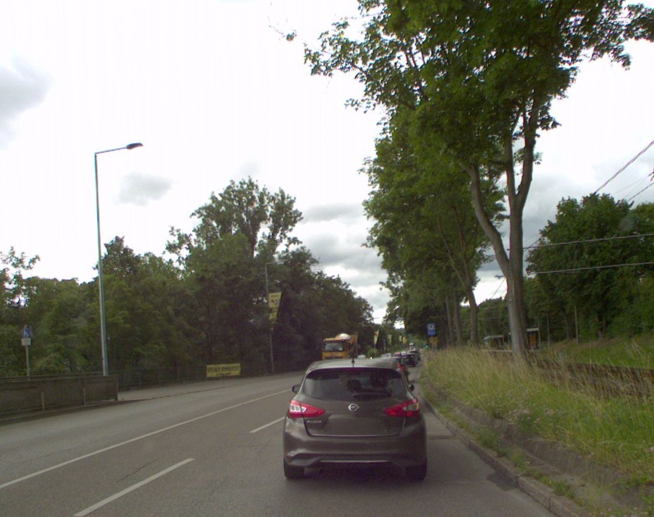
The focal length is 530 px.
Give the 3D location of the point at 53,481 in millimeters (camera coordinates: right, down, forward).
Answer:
(-3500, 2779, 6245)

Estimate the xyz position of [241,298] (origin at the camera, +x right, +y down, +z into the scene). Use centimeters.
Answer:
(-766, 351, 4620)

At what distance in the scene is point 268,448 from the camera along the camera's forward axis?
865cm

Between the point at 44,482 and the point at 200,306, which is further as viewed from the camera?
the point at 200,306

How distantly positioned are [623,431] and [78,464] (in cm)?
702

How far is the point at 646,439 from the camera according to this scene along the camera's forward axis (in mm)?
4265

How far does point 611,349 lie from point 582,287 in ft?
31.0

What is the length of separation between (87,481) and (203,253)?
157 ft

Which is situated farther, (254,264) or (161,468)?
(254,264)

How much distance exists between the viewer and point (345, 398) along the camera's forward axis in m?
6.02

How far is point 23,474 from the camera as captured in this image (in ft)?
22.1

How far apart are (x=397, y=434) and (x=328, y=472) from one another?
910mm

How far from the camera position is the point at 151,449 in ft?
28.1

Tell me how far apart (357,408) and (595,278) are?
143 feet

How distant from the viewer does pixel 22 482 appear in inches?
243

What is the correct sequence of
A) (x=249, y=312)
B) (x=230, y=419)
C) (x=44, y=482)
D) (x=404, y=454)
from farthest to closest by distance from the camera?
(x=249, y=312)
(x=230, y=419)
(x=44, y=482)
(x=404, y=454)

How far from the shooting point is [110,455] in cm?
798

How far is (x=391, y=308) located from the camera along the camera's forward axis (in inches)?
2745

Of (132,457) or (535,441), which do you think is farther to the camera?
(132,457)

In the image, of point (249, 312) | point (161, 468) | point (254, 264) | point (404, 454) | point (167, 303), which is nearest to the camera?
point (404, 454)

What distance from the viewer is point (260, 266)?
180ft

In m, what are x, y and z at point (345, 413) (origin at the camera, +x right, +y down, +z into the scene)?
(0.21, 1.77, 5.92)

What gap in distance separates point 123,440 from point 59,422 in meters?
4.53
